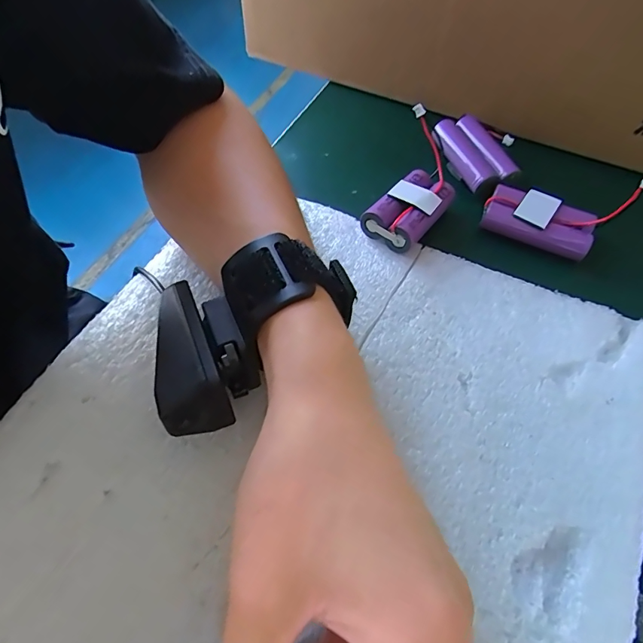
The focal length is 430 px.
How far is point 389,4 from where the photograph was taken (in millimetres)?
364

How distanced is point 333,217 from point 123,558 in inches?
8.38

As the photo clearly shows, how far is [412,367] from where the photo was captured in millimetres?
223

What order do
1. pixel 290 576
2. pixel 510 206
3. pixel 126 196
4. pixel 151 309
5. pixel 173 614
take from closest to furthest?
pixel 290 576 < pixel 173 614 < pixel 151 309 < pixel 510 206 < pixel 126 196

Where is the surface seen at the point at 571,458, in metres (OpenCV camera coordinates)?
(0.117, 0.064, 0.202)

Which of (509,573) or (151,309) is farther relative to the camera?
(151,309)

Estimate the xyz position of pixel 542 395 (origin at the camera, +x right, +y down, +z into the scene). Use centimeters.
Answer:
(11.0, 3.7, 21.6)

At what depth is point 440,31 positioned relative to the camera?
12.65 inches

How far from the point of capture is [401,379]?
220mm

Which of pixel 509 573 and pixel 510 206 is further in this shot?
pixel 510 206

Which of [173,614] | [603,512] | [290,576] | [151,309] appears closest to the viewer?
[290,576]

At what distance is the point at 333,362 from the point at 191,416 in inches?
2.49

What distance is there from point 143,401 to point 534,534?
0.609 ft

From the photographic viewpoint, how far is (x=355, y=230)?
27.4 cm

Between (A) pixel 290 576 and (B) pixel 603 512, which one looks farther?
(B) pixel 603 512

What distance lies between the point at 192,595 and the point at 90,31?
10.06 inches

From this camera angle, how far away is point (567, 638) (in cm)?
16.7

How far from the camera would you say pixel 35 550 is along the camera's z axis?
6.93 inches

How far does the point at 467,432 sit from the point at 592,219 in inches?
6.51

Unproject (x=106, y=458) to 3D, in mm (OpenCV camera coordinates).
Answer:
(-97, 62, 195)

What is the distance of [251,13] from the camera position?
1.161 ft

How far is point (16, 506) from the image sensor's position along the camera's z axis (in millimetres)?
184

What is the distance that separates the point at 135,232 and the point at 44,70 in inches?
41.83
